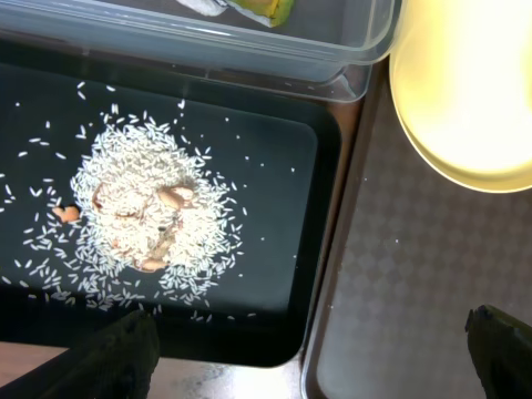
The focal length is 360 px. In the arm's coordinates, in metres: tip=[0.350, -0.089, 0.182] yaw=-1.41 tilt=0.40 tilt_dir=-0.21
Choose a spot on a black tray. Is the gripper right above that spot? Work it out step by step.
Black tray: pixel (10, 72)
Where the gripper would land: (271, 223)
Error right in the picture ≈ -0.179 m
Error up in the picture ≈ 0.107 m
Picture right, in the arm's axes = (cos(yaw), sin(yaw)) = (cos(-1.41), sin(-1.41)) = (0.160, -0.987)
Picture up, in the arm's axes = (-sin(yaw), cos(yaw)) = (0.987, 0.160)
Move = error right × picture right + error up × picture up = -0.179 × (0.160, -0.987) + 0.107 × (0.987, 0.160) = (0.077, 0.194) m
Goal = tip + move = (0.350, -0.089) + (0.077, 0.194) = (0.427, 0.105) m
Length of the move = √(0.077² + 0.194²) = 0.209 m
Lined up (within 0.02 m)? 0.209 ≥ 0.02, so no
